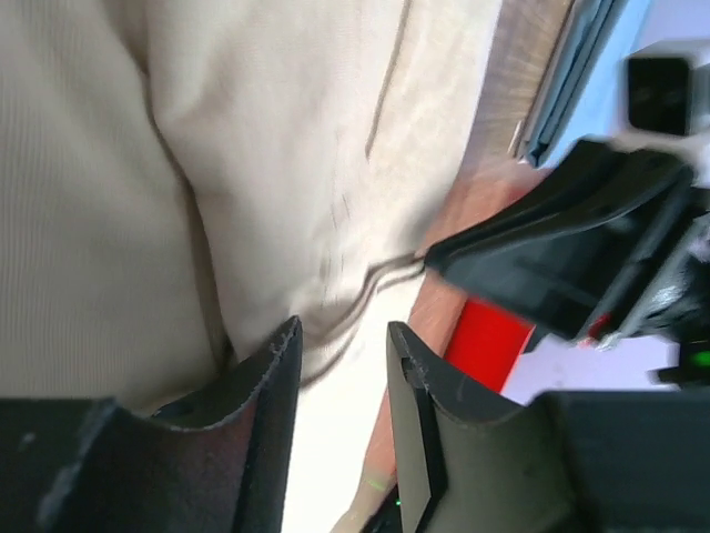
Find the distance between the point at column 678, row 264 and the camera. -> 20.7 centimeters.
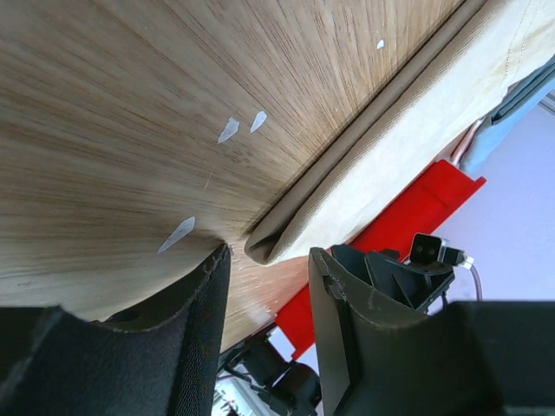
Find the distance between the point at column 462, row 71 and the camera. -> 15.3 centimeters.
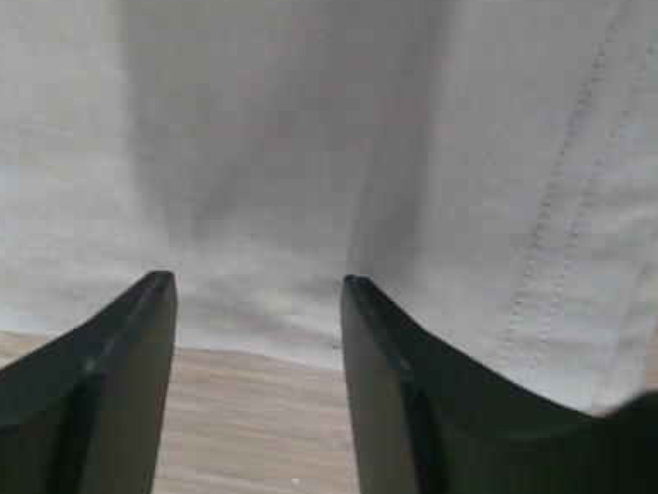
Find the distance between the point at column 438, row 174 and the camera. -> 14.1 centimeters.
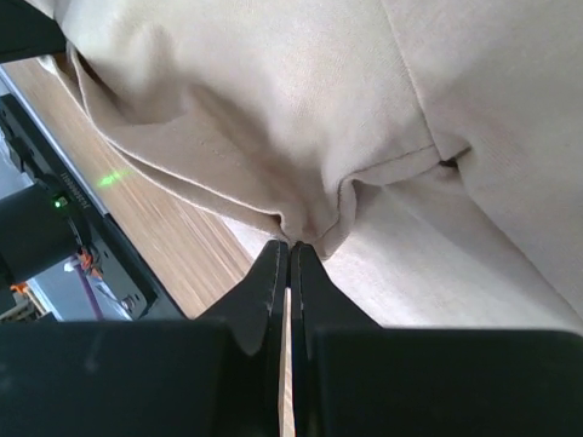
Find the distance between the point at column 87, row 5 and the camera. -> 18.4 centimeters.
